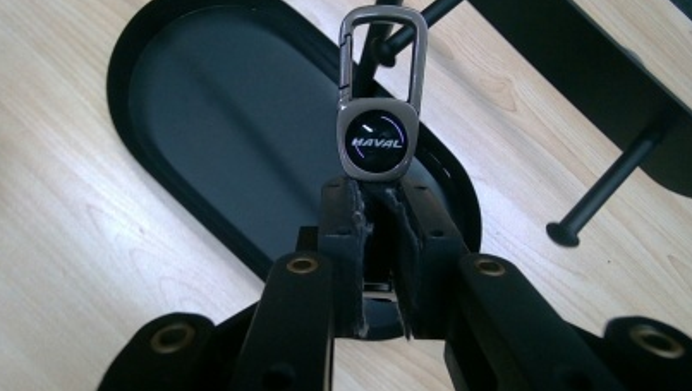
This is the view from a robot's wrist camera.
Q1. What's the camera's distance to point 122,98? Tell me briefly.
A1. The depth of point 122,98 is 28 cm.

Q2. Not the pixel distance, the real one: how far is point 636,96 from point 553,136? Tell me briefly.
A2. From point 636,96 to point 553,136 it is 23 cm.

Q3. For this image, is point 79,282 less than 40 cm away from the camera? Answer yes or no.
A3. yes

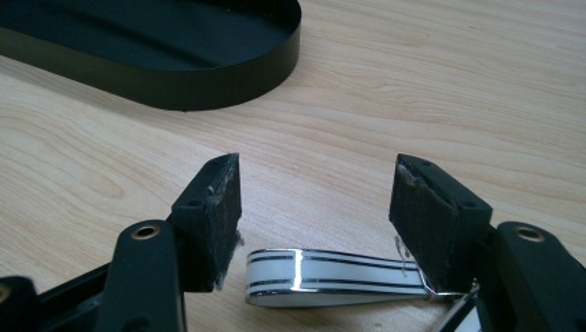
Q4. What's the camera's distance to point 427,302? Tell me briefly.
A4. The depth of point 427,302 is 12 cm.

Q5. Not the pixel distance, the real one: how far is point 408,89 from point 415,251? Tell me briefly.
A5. From point 408,89 to point 415,251 it is 16 cm.

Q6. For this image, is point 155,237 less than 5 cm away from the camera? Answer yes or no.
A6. no

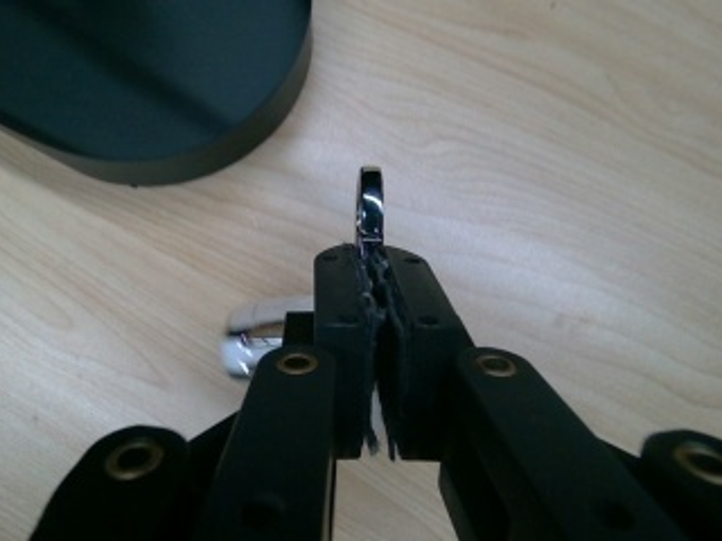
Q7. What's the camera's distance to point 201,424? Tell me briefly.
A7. The depth of point 201,424 is 20 cm.

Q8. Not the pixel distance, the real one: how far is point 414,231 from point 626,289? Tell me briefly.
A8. From point 414,231 to point 626,289 it is 10 cm.

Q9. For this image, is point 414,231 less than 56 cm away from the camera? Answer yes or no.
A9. yes

